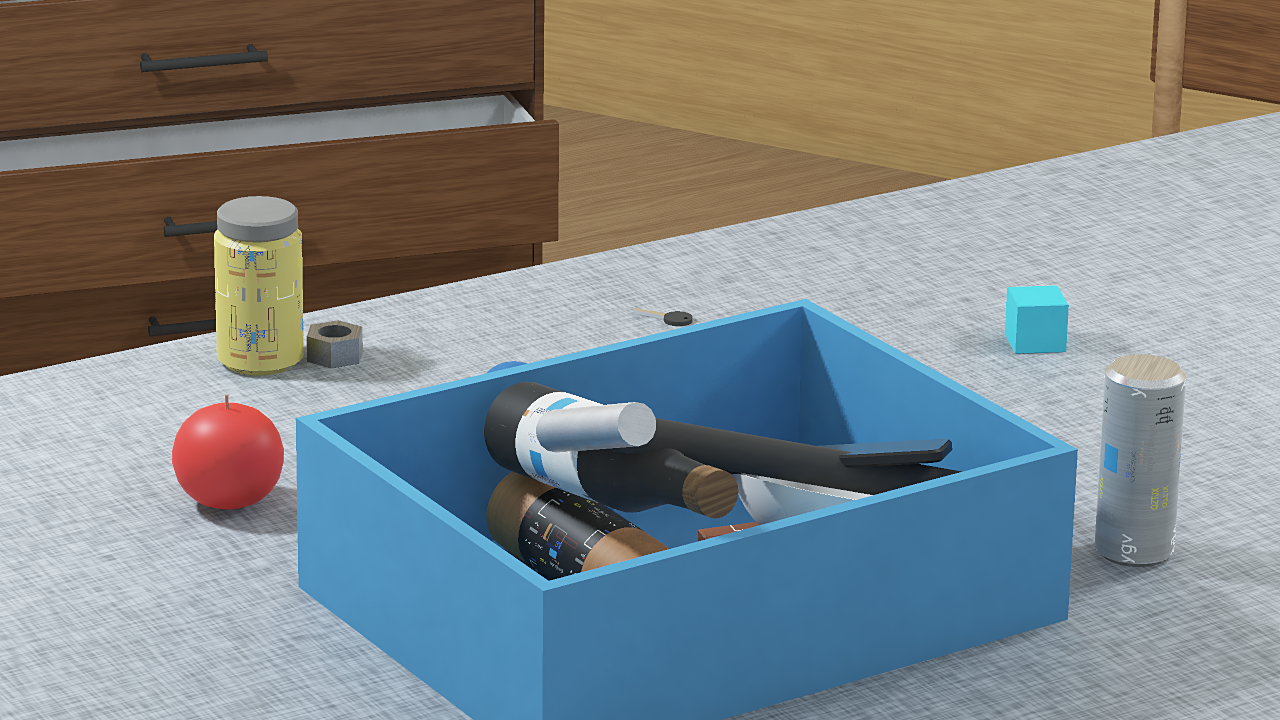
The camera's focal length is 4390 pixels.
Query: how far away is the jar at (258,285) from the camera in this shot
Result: ~3.15 m
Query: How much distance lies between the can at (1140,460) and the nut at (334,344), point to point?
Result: ~0.64 m
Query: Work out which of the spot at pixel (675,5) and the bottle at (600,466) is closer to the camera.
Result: the bottle at (600,466)
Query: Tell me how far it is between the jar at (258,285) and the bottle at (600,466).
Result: ~0.49 m
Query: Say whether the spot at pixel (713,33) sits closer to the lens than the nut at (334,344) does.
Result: no
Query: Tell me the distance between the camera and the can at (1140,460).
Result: ~2.87 m
